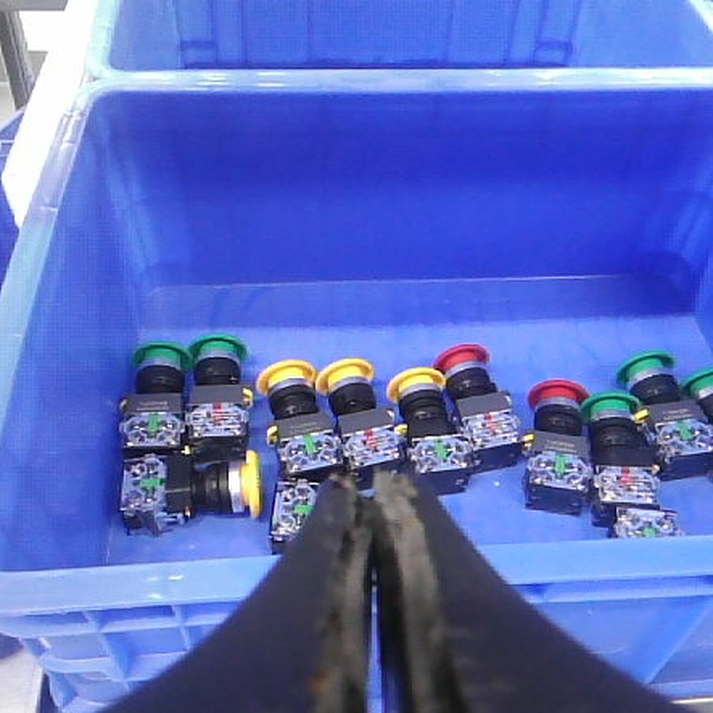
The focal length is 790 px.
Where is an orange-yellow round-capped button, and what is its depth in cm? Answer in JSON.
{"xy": [345, 369], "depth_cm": 49.2}
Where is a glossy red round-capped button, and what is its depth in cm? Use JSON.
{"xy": [559, 387], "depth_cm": 49.0}
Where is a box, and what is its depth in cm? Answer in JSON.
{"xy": [280, 36], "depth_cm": 77.3}
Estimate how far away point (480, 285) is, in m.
0.59
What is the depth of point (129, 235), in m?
0.52
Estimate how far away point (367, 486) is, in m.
0.46
